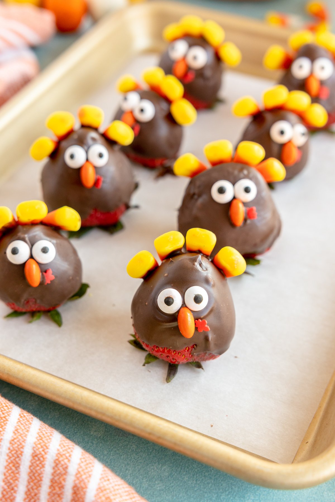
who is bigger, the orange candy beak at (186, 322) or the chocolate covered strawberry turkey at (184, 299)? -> the chocolate covered strawberry turkey
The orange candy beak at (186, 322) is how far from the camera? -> about 305 mm
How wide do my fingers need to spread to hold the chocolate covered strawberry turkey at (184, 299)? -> about 37 mm
